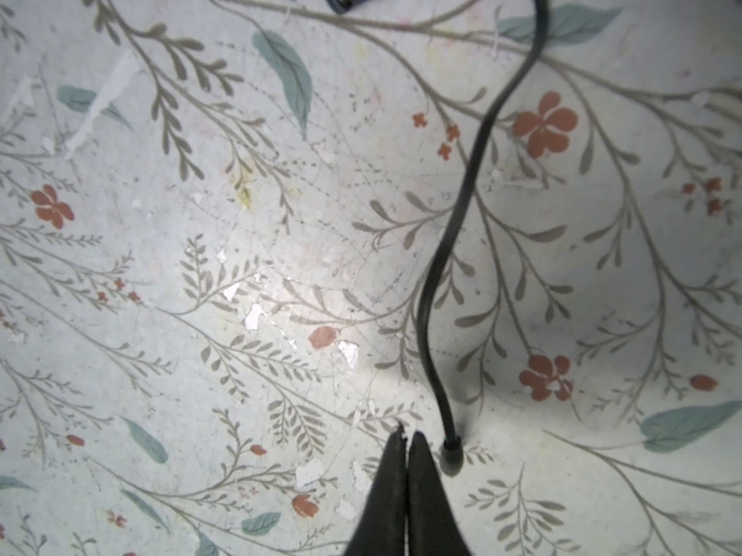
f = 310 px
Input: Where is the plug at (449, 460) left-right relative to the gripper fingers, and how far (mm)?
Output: 17mm right
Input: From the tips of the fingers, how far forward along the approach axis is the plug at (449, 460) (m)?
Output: 0.015m
